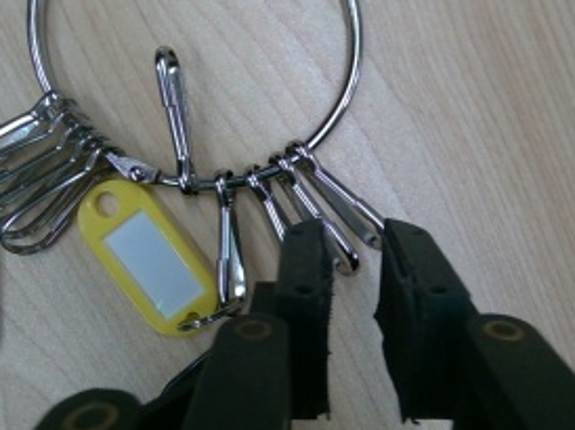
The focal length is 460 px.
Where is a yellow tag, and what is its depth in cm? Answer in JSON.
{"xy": [152, 261], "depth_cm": 12.3}
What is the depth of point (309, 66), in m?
0.127
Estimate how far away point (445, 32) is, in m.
0.129
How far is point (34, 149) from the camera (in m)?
0.119
